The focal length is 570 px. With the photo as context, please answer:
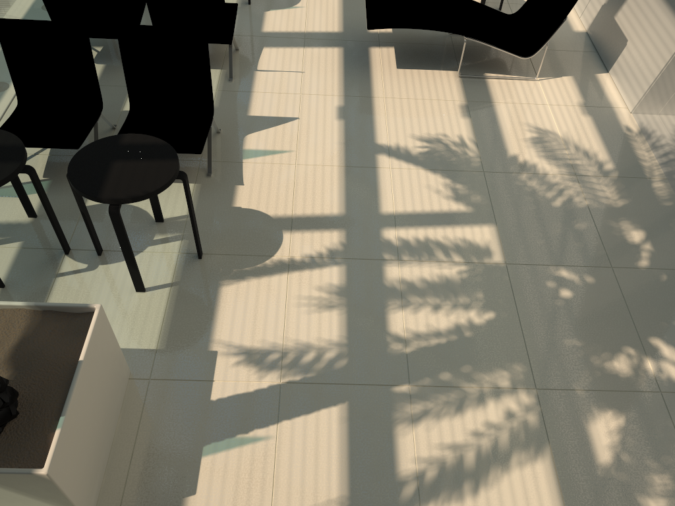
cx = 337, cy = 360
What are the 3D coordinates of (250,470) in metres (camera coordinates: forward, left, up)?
(3.28, 0.50, -0.63)

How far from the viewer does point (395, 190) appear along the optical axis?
15.8ft

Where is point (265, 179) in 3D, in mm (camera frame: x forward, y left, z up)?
(4833, 607, 1518)

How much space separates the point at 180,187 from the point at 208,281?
1.10 m

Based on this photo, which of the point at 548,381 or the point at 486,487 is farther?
the point at 548,381

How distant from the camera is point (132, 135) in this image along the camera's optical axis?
382 centimetres

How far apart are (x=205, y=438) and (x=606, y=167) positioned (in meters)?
4.26

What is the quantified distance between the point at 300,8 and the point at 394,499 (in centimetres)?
608

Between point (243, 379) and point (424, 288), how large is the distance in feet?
4.87

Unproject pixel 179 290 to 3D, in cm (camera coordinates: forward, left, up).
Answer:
(406, 112, 49)

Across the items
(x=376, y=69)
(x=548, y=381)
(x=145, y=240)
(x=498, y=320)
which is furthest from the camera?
(x=376, y=69)

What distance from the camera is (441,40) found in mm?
6418

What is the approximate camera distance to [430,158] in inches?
201

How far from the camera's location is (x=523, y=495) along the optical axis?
10.7 ft

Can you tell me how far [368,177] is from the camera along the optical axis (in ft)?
16.1

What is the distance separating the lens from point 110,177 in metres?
3.55

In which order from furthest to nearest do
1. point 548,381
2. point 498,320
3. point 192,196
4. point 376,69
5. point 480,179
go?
1. point 376,69
2. point 480,179
3. point 192,196
4. point 498,320
5. point 548,381

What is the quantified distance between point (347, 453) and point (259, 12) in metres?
5.68

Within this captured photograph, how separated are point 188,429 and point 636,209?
4.04m

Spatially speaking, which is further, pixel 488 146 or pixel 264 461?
pixel 488 146

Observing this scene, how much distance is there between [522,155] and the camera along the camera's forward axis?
520cm

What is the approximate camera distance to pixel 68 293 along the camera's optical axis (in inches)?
157

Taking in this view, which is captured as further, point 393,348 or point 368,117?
point 368,117
